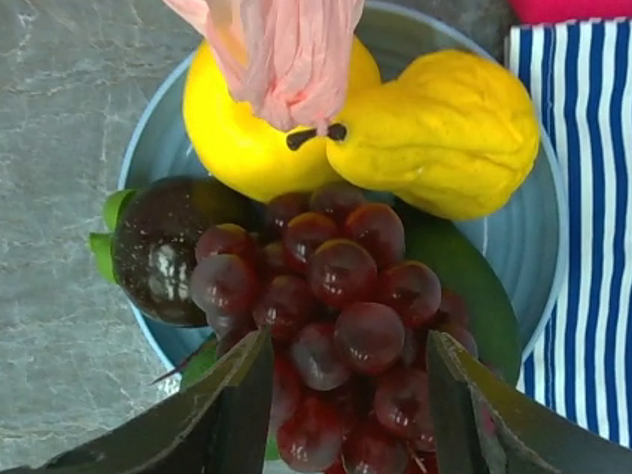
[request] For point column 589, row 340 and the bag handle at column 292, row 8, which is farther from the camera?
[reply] Point column 589, row 340
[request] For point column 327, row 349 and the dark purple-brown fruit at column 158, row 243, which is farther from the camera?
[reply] The dark purple-brown fruit at column 158, row 243
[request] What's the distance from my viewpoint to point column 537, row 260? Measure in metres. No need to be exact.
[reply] 0.25m
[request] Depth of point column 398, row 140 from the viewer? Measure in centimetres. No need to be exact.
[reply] 19cm
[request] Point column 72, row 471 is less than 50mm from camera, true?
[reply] No
